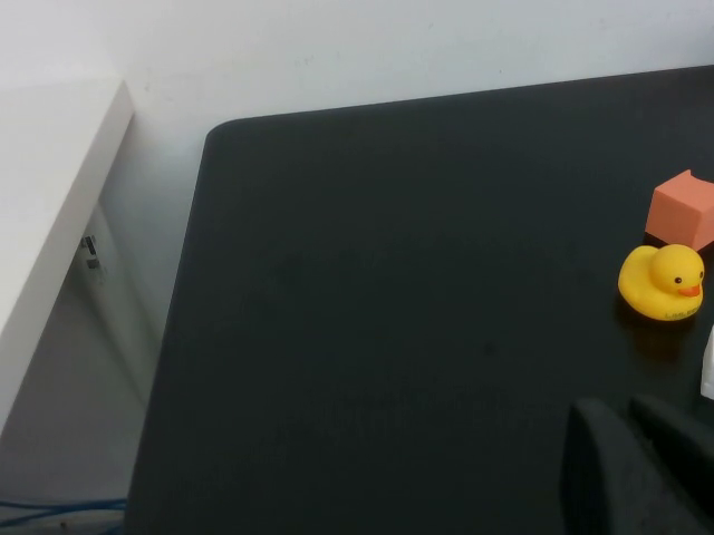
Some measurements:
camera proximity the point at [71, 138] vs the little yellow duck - the little yellow duck
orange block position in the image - [682, 211]
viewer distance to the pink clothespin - not found
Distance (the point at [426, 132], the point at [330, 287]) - 222 mm
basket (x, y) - basket not found
